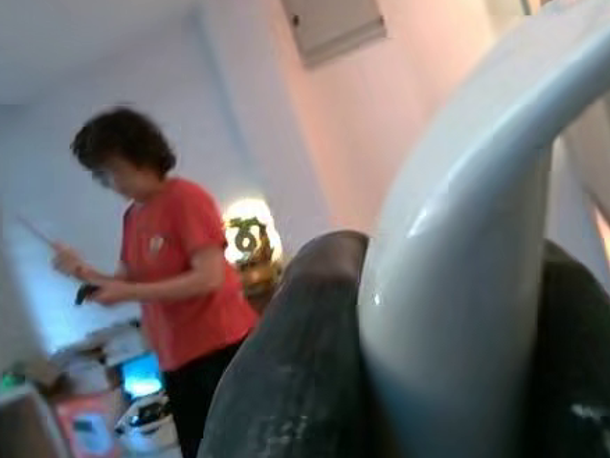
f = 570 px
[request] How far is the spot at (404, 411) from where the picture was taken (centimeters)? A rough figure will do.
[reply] Roughly 6cm.
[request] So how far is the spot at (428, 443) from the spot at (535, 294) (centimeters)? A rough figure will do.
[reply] Roughly 2cm.
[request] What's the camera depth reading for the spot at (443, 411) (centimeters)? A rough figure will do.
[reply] Roughly 6cm.
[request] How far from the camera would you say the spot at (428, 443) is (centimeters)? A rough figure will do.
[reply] Roughly 6cm.
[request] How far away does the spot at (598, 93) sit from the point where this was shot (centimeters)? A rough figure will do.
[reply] Roughly 7cm.
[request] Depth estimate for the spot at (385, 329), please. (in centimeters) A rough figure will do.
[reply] Roughly 6cm.
